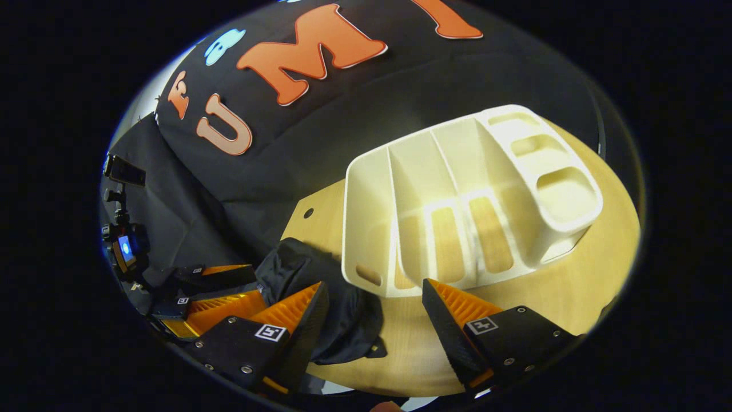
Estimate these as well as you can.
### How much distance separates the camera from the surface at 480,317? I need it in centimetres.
About 7.2 cm.

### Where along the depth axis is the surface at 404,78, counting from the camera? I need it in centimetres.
About 34.9 cm.

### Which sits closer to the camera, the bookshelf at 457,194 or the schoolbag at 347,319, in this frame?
The schoolbag.

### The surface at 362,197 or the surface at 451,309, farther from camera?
The surface at 362,197.

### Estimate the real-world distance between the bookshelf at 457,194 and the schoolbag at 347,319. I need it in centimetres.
About 33.7 cm.

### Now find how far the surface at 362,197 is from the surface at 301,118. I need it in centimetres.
About 39.0 cm.

